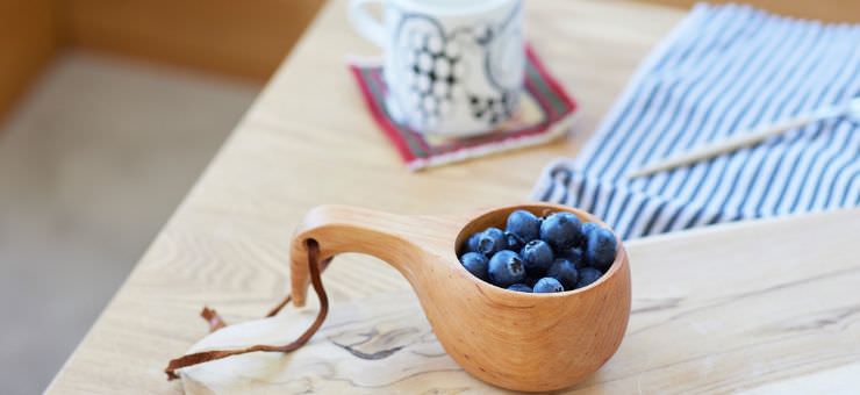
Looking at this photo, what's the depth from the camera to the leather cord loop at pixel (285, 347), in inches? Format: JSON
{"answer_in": 29.1}
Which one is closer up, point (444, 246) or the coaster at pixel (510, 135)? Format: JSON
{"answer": "point (444, 246)"}
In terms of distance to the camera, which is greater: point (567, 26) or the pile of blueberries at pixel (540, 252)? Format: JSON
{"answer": "point (567, 26)"}
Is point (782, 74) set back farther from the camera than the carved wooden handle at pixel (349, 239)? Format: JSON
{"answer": true}
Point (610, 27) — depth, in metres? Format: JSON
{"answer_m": 1.042}
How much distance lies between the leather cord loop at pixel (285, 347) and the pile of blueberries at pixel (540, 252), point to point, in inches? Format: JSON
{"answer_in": 5.1}
